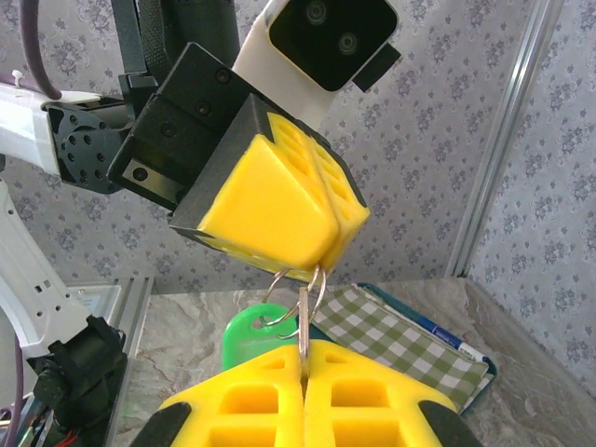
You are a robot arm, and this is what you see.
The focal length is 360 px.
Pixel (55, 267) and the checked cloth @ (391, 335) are 663 mm apart.
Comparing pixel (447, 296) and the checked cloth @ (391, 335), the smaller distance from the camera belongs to the checked cloth @ (391, 335).
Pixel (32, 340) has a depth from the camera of 387 mm.
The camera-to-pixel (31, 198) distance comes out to 647 mm.
